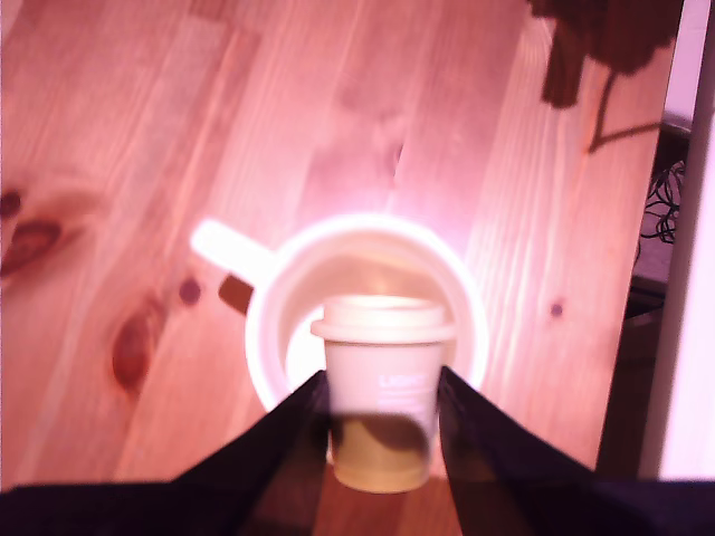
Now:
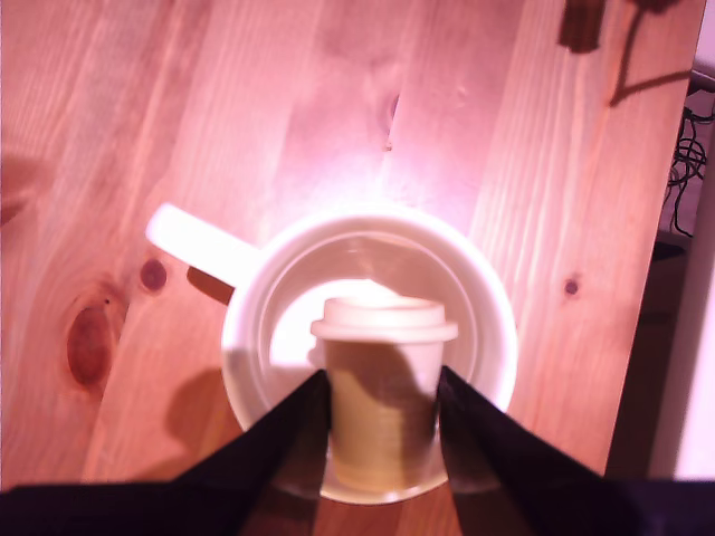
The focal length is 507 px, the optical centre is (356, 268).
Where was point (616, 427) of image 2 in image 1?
[601, 439]
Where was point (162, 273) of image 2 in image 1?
[197, 289]
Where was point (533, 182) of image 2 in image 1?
[521, 217]
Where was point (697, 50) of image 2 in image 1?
[667, 105]
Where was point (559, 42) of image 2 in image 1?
[542, 99]
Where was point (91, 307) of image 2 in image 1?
[135, 318]
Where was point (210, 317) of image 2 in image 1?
[236, 329]
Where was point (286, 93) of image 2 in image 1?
[308, 141]
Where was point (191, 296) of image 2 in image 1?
[221, 310]
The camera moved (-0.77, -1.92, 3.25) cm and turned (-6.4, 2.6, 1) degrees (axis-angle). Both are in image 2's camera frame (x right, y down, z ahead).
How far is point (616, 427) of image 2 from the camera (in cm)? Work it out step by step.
In image 1: (601, 439)
Lens distortion: small
Without the rotation = (601, 439) rotated by (6.4, -2.6, -1) degrees = (569, 371)
Disparity in y = 371 - 427 = -56 px
Pixels from centre = 371 - 268 = 103 px
Depth = (focal length × move down - pixels from centre × move ahead) / disparity = (507 × (-1.92) - 103 × 3.25) / (-56) = (-973.44 - 334.75) / (-56) = -1308.19 / (-56) = 23.4 cm
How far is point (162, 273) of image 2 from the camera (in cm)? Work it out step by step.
In image 1: (197, 289)
Lens distortion: small
Without the rotation = (197, 289) rotated by (6.4, -2.6, -1) degrees = (171, 235)
Disparity in y = 235 - 273 = -38 px
Pixels from centre = 235 - 268 = -33 px
Depth = (focal length × move down - pixels from centre × move ahead) / disparity = (507 × (-1.92) - (-33) × 3.25) / (-38) = (-973.44 - (-107.25)) / (-38) = -866.19 / (-38) = 22.8 cm
